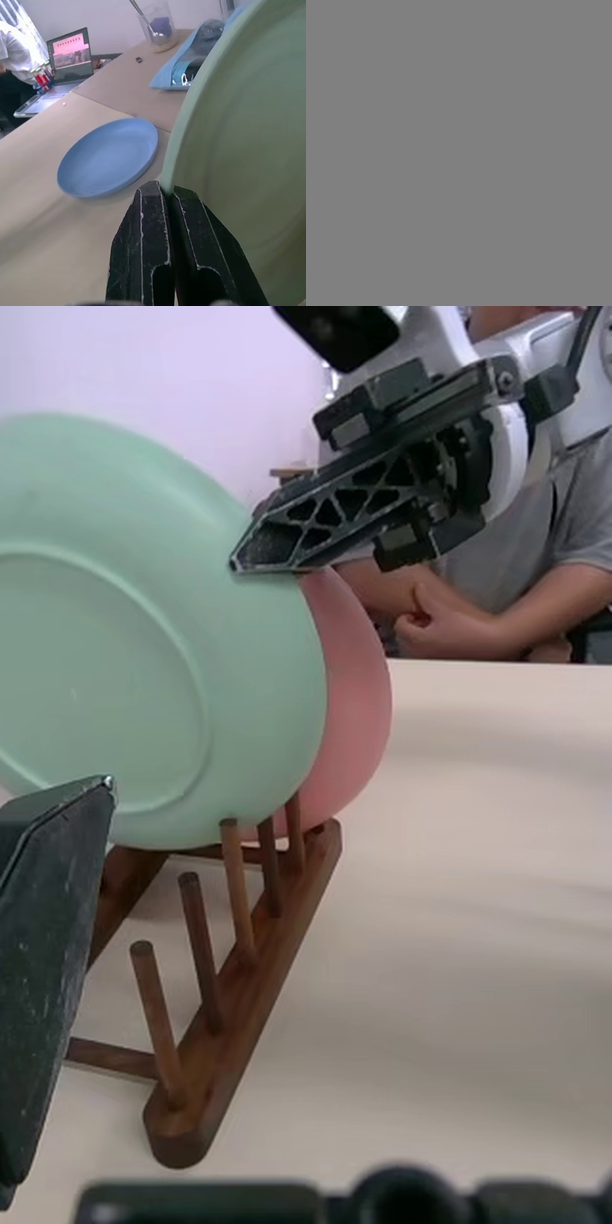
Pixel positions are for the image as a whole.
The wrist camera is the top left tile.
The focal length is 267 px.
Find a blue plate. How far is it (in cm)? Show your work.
Location: (109, 156)
Endpoints: (60, 188), (156, 130)
Apparent span = sqrt((156 - 60)^2 + (188 - 130)^2) = 112 px
Actual span: about 18.3 cm
Distance = focal length * actual span / apparent span = 267 * 18.3 / 112 = 43.6 cm
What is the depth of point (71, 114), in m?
0.690
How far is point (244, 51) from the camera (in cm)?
9.9
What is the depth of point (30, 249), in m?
0.388
